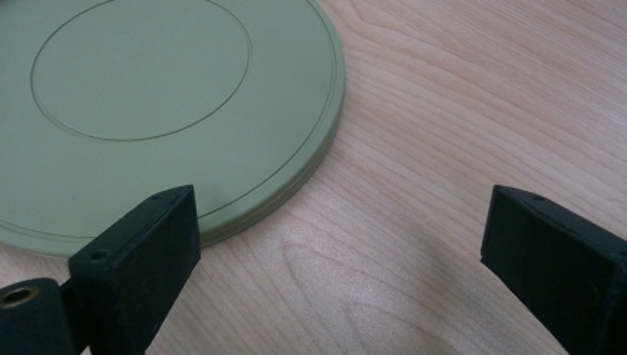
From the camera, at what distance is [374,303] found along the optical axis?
10.6cm

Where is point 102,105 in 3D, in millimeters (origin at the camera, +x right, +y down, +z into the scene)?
(-79, -27, 119)

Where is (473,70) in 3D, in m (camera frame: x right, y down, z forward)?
(0.080, -0.053, 0.159)

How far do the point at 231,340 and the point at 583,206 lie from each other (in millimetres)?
142

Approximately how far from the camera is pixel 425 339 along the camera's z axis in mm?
102

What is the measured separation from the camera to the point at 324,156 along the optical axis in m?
0.13

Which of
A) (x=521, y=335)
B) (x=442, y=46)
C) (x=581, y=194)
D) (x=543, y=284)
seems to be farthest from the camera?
(x=442, y=46)

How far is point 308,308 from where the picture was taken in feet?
0.34

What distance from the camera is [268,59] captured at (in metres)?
0.13

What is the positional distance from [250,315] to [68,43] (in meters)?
0.13

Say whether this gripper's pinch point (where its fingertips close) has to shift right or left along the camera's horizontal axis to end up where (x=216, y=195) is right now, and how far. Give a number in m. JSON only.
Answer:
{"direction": "left", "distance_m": 0.041}

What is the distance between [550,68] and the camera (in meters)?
0.16

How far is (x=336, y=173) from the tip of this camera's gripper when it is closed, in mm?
17

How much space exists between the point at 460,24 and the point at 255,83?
4.83 inches

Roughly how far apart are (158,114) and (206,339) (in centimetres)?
8.0

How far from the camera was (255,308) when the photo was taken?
0.340 feet

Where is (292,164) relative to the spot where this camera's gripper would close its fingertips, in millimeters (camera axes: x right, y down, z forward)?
(-16, -11, 2)

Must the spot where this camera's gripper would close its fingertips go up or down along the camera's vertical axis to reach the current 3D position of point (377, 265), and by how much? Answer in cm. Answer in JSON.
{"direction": "down", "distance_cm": 2.4}

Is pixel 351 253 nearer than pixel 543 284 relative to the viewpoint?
No

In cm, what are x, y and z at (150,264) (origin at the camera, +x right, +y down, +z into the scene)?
(-3.2, 1.7, 6.3)

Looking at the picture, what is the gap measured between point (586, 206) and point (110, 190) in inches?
7.00

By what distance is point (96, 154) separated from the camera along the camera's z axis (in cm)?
11.1

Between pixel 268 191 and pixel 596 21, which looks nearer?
pixel 268 191

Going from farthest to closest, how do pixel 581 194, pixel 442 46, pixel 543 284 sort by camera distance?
1. pixel 442 46
2. pixel 581 194
3. pixel 543 284

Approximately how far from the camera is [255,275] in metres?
0.11

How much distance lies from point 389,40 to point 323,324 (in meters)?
0.14

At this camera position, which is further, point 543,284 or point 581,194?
point 581,194
